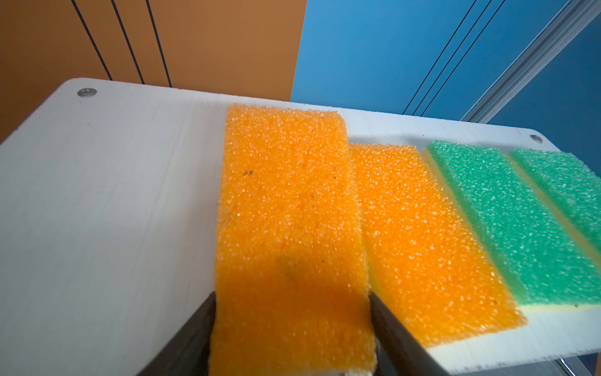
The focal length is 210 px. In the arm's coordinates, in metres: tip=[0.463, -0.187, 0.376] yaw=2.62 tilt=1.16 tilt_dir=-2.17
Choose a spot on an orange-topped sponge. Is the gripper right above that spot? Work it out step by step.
Orange-topped sponge: at (293, 228)
Spot straight below the gripper: (291, 306)
Error right in the picture: about -0.004 m
Error up in the picture: about 0.022 m
Picture right, in the arm's axes = (cos(yaw), sin(yaw)) = (cos(2.62), sin(2.62)) = (-0.867, 0.498)
Picture up, in the arm's axes = (-sin(yaw), cos(yaw)) = (-0.498, -0.867)
Move = error right * picture right + error up * picture up = -0.004 * (-0.867, 0.498) + 0.022 * (-0.498, -0.867) = (-0.007, -0.021) m
Goal = tip + move = (0.463, -0.187) + (-0.007, -0.021) = (0.456, -0.208) m
Distance to move = sqrt((-0.007)^2 + (-0.021)^2) = 0.022 m
Lined up (within 0.02 m)? 0.022 >= 0.02, so no
